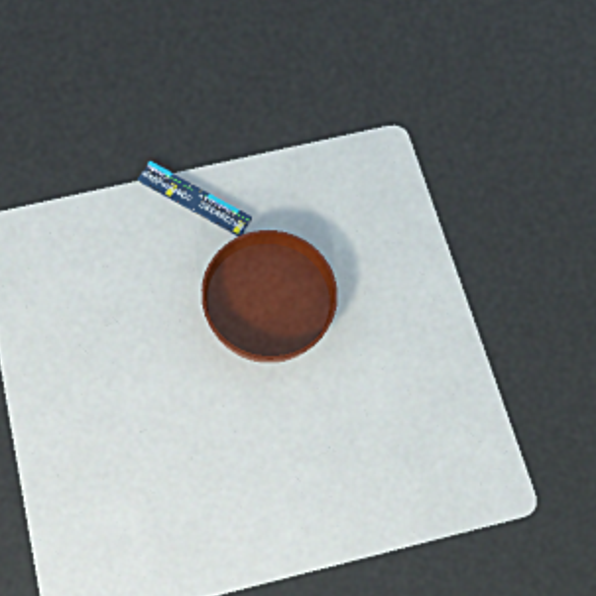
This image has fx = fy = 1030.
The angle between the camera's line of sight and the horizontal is 71°.
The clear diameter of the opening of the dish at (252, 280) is 11.1 centimeters.
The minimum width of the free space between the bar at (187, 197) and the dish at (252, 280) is 0.8 centimeters.
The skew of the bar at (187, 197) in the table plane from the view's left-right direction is 29°.
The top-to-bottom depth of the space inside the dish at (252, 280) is 1.9 centimeters.
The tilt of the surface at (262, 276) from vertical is 90°.
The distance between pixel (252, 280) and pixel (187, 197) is 9.7 centimeters.
